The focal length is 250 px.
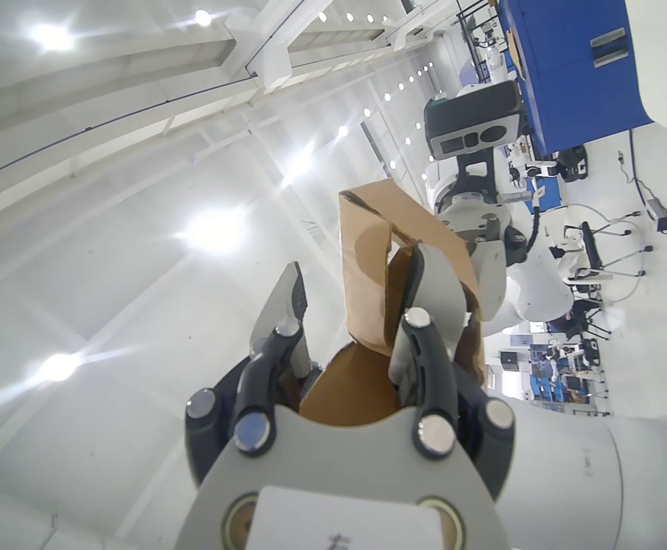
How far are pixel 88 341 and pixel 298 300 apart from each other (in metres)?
4.188

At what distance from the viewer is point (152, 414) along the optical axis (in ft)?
10.076

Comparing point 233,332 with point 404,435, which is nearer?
point 404,435

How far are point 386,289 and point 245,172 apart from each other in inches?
190.95

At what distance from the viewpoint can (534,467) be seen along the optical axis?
0.313 metres

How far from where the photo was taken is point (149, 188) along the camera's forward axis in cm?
339.4

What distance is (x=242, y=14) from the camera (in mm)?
4190

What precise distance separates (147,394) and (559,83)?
471.4cm

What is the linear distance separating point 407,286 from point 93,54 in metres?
4.761

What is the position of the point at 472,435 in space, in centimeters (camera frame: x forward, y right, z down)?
(6.2, 3.4, 4.6)

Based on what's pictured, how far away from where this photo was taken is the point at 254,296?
4132 millimetres

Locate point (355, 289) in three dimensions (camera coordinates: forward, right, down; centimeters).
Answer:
(11.1, 0.7, 1.3)

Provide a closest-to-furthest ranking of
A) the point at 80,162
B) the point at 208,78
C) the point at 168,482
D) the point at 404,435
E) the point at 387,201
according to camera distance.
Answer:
1. the point at 404,435
2. the point at 387,201
3. the point at 80,162
4. the point at 168,482
5. the point at 208,78

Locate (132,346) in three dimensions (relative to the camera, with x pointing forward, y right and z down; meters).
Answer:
(3.065, -2.720, 1.140)

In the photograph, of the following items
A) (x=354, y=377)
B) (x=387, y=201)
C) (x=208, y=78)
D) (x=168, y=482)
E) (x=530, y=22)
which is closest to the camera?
(x=354, y=377)

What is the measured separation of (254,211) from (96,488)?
172.65 inches

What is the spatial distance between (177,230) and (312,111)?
161.29 inches

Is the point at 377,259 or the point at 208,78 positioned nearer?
the point at 377,259

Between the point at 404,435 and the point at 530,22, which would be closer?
the point at 404,435

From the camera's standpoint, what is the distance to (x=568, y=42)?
784 mm

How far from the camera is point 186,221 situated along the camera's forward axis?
11.970 feet

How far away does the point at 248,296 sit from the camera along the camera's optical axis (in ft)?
13.382

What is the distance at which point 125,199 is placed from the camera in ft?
10.477
